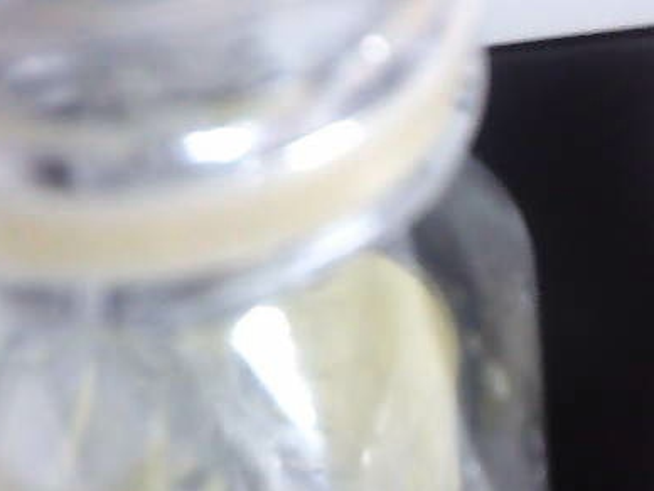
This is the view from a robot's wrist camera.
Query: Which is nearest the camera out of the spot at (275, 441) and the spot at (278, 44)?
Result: the spot at (275, 441)
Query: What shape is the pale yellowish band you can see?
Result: A curved ring
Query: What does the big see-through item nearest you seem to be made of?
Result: It seems to be made of clear glass or plastic.
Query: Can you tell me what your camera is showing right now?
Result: It's a blurry close-up of a clear container with a pale yellowish ring around its upper part and something pale yellow below, against a mostly black background.
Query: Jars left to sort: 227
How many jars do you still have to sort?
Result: 227 jars
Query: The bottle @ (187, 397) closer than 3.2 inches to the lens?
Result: no
